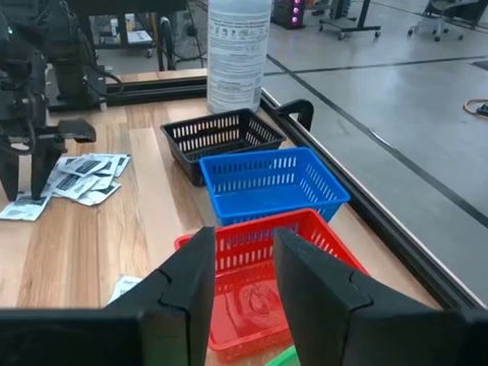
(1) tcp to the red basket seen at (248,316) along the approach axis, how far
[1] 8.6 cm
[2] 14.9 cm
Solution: [2]
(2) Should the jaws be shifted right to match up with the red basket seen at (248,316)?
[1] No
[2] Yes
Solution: [2]
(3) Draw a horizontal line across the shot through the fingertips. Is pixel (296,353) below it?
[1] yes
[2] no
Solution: [1]
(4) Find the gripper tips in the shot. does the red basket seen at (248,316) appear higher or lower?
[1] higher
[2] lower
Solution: [2]
